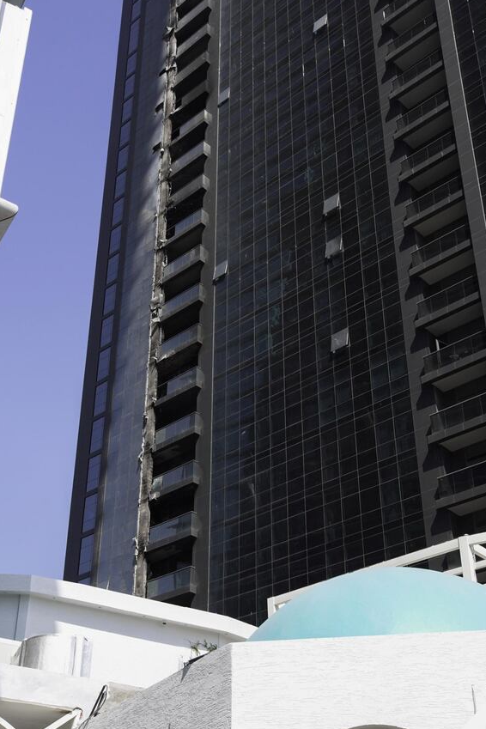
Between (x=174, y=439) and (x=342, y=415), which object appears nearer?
(x=342, y=415)

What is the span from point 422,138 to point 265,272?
36.4 ft

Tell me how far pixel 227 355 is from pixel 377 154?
1351cm

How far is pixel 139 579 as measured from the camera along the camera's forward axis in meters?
51.7

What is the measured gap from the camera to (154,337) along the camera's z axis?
59437 mm

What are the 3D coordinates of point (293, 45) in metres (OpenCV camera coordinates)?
(3.03, -19.38, 58.30)

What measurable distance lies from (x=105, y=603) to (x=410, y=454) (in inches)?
735

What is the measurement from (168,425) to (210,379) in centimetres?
399

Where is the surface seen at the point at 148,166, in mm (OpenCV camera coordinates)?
(-6650, -13996, 67080)

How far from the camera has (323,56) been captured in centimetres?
5563

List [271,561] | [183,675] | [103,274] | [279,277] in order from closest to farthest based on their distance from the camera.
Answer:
[183,675]
[271,561]
[279,277]
[103,274]

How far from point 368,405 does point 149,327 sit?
20738 millimetres

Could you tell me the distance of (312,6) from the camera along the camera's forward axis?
57982mm

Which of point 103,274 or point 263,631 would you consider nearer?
point 263,631

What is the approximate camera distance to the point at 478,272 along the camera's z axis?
136ft

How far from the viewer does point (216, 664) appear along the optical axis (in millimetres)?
11517

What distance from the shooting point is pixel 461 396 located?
41440mm

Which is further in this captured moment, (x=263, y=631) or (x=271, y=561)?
(x=271, y=561)

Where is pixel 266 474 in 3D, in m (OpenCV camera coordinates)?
(1.17, 5.45, 46.81)

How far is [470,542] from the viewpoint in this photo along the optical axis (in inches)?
672

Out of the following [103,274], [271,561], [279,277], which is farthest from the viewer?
[103,274]

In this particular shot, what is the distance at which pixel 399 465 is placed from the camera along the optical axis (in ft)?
133

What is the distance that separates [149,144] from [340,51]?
18.2 m
